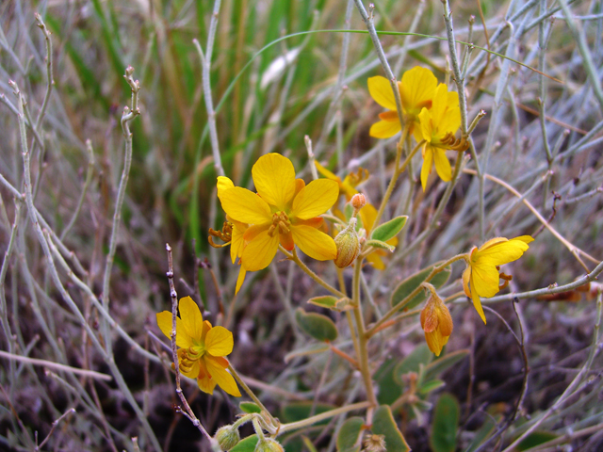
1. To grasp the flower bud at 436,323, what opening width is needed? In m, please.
roughly 0.006 m
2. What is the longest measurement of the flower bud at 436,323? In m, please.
roughly 0.013 m
